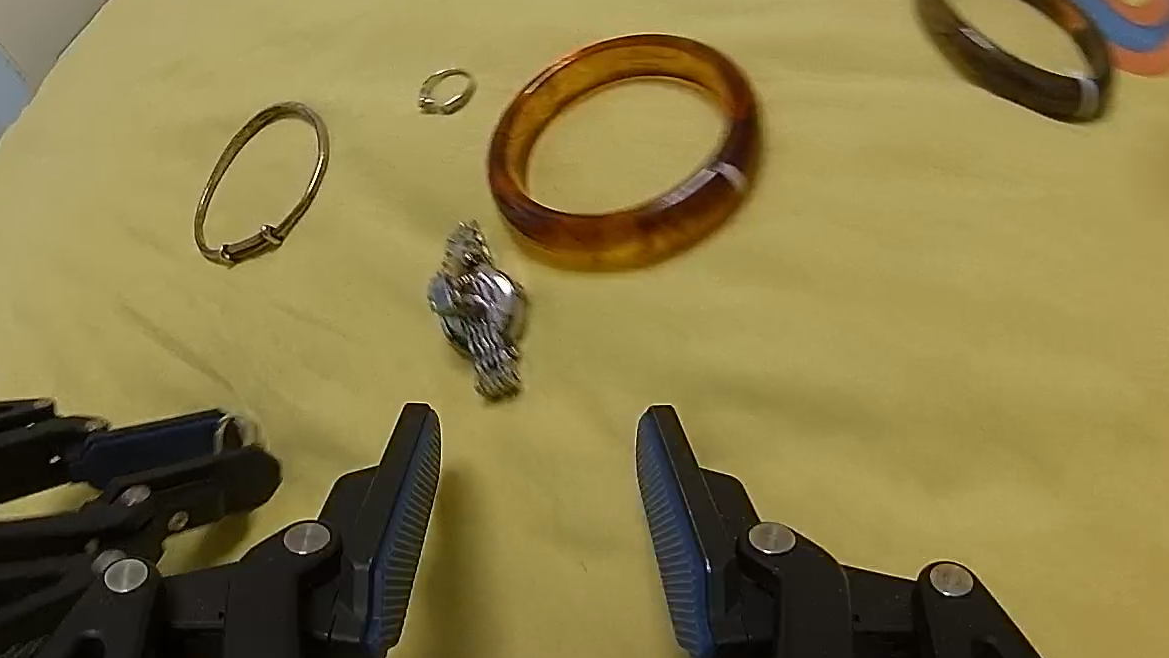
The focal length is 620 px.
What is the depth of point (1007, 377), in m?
0.101
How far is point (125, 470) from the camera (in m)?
0.141
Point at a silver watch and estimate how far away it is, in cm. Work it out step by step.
Pixel: (480, 303)
Edge pixels: (444, 334), (521, 289)
Size in pixels = √((521 − 444)² + (334 − 289)²) = 89 px
Actual size ≈ 2.2 cm
Distance from the camera = focal length × actual size ÷ size in pixels = 620 × 2.2 ÷ 89 = 15.3 cm
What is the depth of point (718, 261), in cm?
13.9
